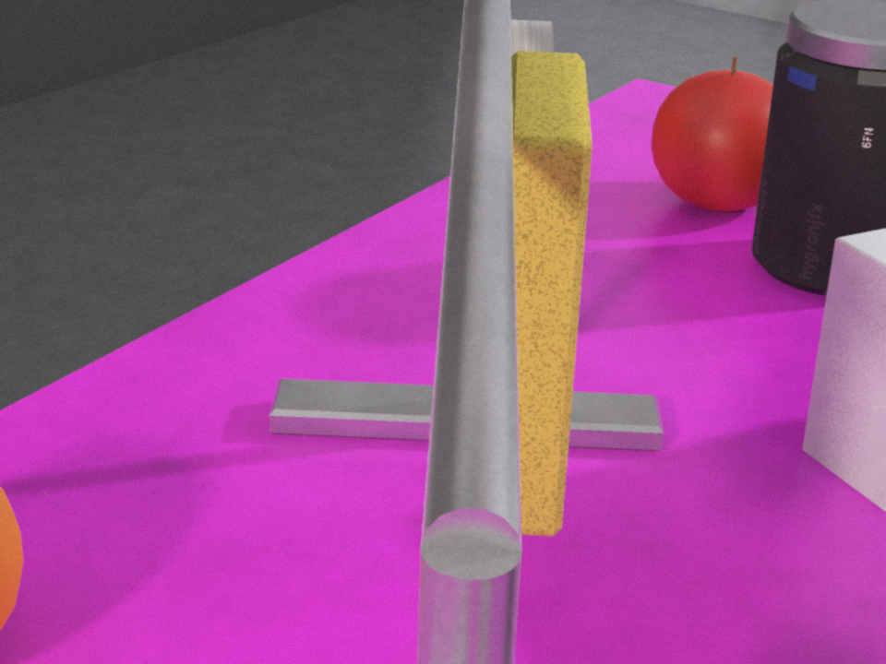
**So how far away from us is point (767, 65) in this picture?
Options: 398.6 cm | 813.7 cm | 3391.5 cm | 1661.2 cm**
398.6 cm

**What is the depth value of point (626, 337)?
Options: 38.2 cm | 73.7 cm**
73.7 cm

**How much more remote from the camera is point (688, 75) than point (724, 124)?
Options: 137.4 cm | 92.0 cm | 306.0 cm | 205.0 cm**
306.0 cm

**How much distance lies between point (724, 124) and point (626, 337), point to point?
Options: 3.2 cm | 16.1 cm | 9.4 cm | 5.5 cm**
16.1 cm

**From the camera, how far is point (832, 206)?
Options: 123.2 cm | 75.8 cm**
75.8 cm

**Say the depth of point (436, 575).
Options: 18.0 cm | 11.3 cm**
18.0 cm

